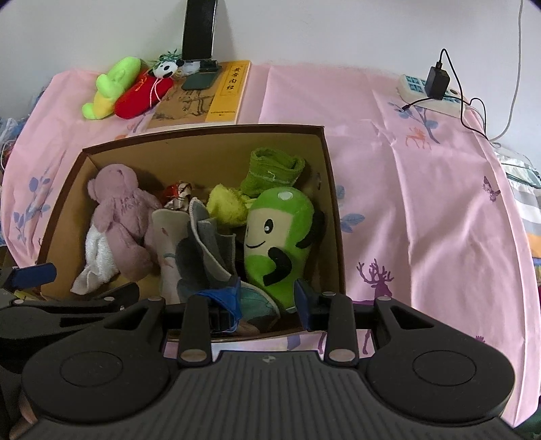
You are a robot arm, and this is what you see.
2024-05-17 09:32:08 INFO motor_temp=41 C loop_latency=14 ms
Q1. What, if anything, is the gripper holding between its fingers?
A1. The gripper doesn't appear to be holding anything.

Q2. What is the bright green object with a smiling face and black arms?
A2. It is a plush toy.

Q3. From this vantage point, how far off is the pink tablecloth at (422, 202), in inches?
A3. approx. 13.6 in

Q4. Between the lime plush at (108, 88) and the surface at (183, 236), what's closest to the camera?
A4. the surface at (183, 236)

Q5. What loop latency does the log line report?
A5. The log line reports a loop latency of 14 ms.

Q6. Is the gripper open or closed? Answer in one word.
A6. Open

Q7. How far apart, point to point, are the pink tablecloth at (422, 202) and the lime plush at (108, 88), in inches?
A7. approx. 26.1 in

